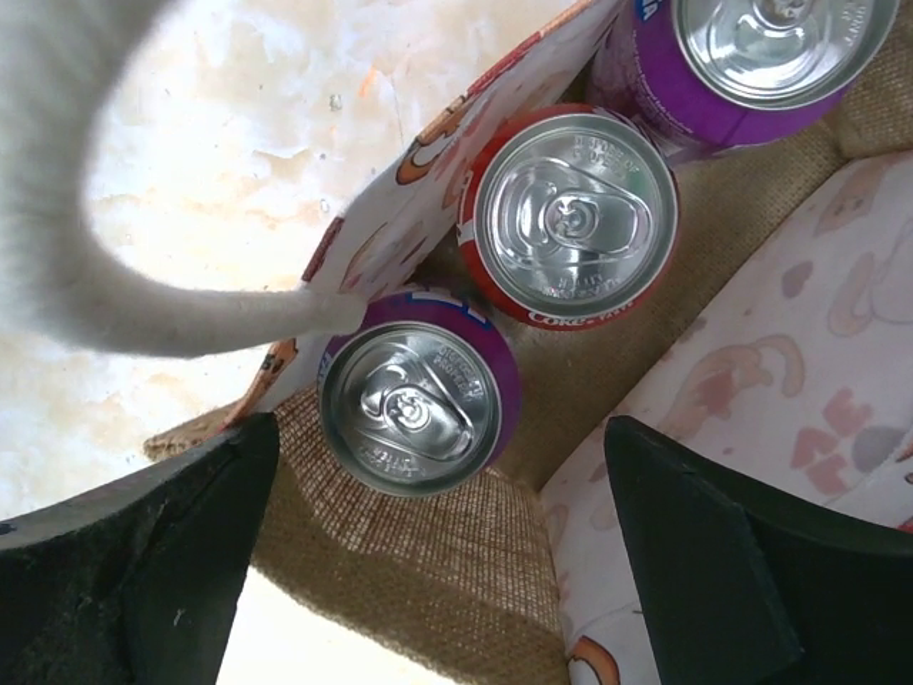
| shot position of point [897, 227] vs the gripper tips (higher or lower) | higher |
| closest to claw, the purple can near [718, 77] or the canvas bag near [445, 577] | the canvas bag |
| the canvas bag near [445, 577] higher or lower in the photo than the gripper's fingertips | lower |
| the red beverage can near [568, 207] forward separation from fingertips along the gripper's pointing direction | 4.1cm |
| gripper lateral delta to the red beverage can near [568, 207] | 3.3cm right |
